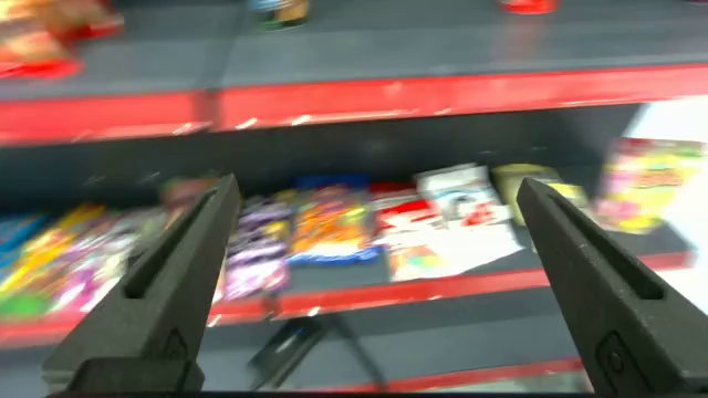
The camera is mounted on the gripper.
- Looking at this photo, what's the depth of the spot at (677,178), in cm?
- Approximately 69.3 cm.
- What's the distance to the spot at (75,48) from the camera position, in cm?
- About 46.1 cm.
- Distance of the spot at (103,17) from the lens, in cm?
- 48.4 cm from the camera.
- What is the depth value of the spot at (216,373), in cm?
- I'd estimate 92.9 cm.
